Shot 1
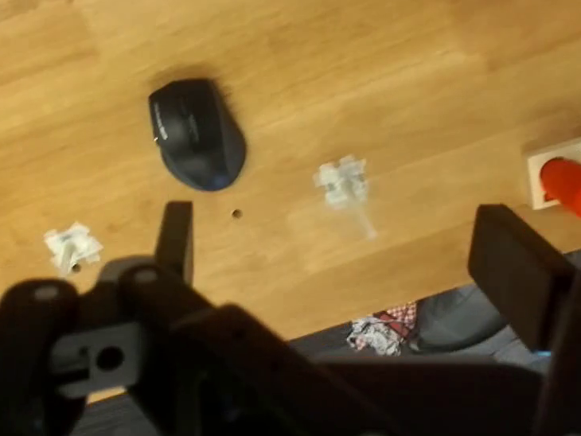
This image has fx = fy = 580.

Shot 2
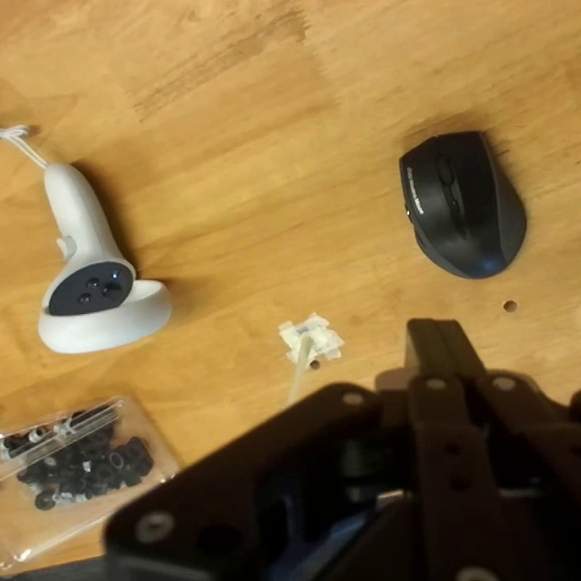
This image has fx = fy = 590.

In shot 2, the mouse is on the right.
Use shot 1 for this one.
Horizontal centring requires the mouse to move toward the right.
